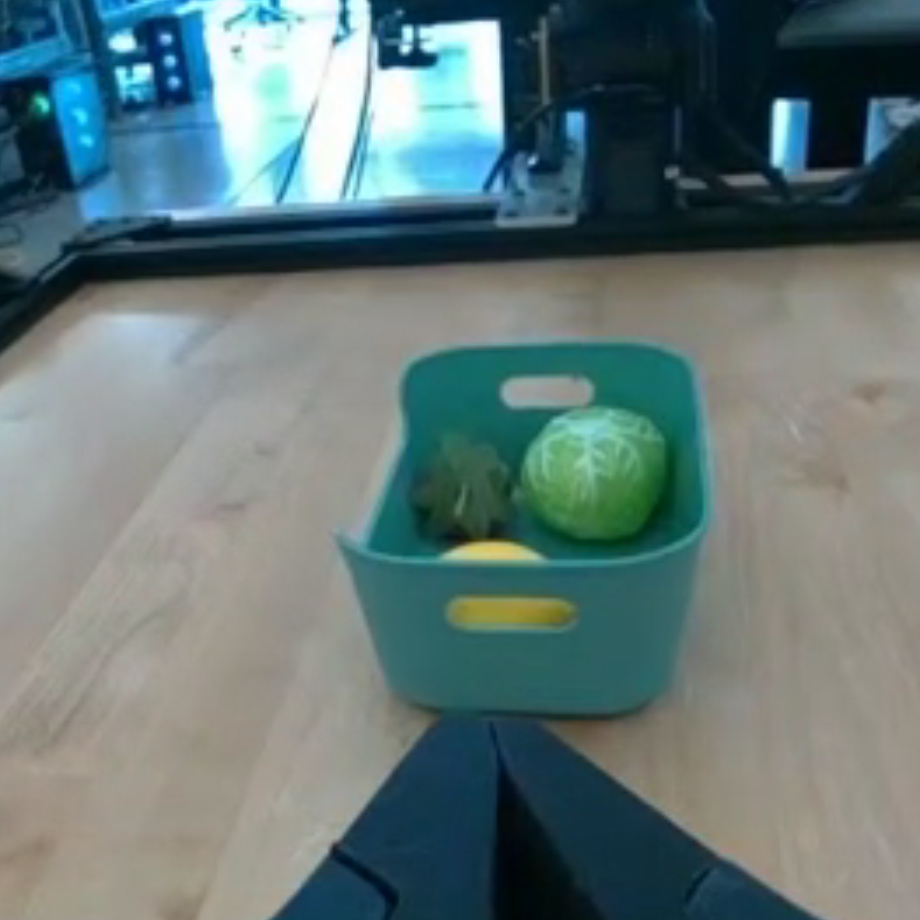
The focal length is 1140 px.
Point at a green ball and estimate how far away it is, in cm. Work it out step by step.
Location: (599, 460)
Endpoints: (522, 473), (666, 473)
Size in pixels = 666 - 522 = 144 px
Actual size ~ 4.9 cm
Depth = focal length * actual size / size in pixels = 1140 * 4.9 / 144 = 38.8 cm
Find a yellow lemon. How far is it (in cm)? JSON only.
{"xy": [473, 613], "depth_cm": 31.2}
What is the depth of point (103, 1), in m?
4.628
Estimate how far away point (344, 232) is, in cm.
73.7
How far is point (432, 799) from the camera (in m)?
0.086
